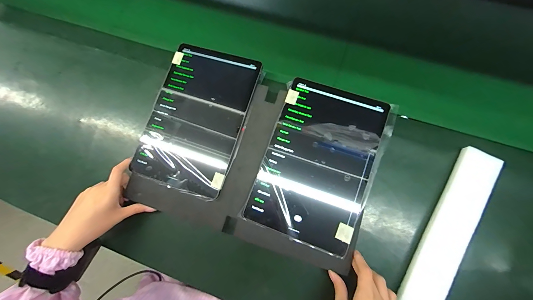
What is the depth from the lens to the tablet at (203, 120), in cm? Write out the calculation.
Opposite edges: (221, 52), (172, 187)
Actual span across the view ≈ 26.1 cm
Apparent span = √((221 - 172)² + (187 - 52)²) = 144 px
Focal length ≈ 240 px
Distance from the camera = focal length × actual span / apparent span = 240 × 26.1 / 144 = 43.5 cm
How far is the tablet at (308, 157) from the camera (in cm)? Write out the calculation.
Opposite edges: (347, 91), (293, 239)
Actual span across the view ≈ 25.7 cm
Apparent span = √((347 - 293)² + (239 - 91)²) = 158 px
Distance from the camera = focal length × actual span / apparent span = 240 × 25.7 / 158 = 39.0 cm
